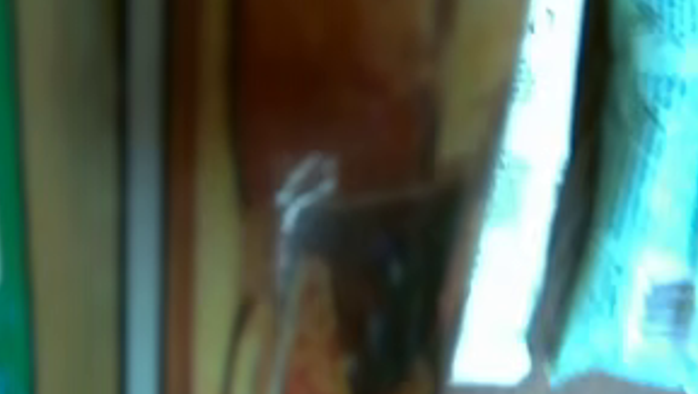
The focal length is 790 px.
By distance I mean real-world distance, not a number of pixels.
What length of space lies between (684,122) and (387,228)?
0.468 ft

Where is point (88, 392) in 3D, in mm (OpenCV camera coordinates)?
(-21, 16, 63)

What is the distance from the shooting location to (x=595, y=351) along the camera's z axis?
0.679 ft

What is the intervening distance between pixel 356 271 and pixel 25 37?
31 mm

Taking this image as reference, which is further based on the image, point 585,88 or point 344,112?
point 585,88

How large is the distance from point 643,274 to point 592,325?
0.057ft

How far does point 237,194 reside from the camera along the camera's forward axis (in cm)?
6.0

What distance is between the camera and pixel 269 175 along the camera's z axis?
0.197 feet

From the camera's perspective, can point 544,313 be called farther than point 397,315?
Yes

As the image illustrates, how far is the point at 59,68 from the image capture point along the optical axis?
0.05 metres

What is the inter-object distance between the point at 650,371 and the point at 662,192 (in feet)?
0.15

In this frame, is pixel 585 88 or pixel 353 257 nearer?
pixel 353 257

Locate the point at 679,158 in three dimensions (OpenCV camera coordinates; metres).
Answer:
(0.071, -0.009, 0.189)

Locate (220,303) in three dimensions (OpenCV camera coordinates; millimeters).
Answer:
(-10, 8, 63)

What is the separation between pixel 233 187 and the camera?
0.197 ft

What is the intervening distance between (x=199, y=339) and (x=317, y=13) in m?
0.03

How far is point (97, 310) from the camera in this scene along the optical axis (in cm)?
6.1

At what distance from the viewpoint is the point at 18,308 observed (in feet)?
0.20

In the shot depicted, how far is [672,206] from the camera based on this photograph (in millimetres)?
193

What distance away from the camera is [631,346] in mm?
204
